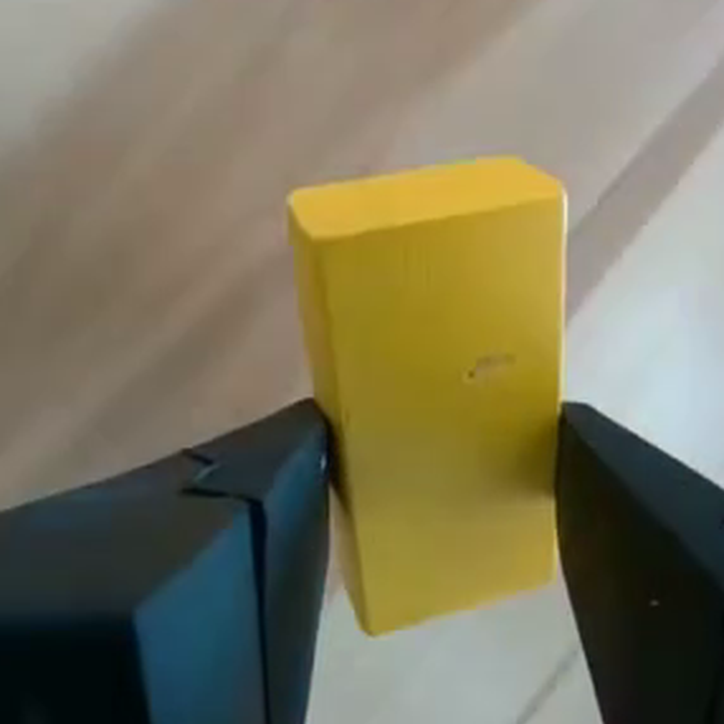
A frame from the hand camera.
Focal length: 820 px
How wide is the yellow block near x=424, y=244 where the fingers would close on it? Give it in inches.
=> 1.1 in
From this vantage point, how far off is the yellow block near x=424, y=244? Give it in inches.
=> Close to 3.3 in.
